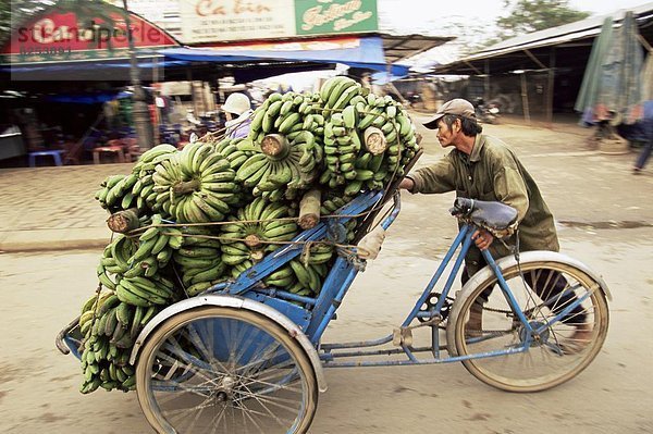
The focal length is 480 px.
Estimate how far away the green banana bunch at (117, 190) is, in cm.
214.5
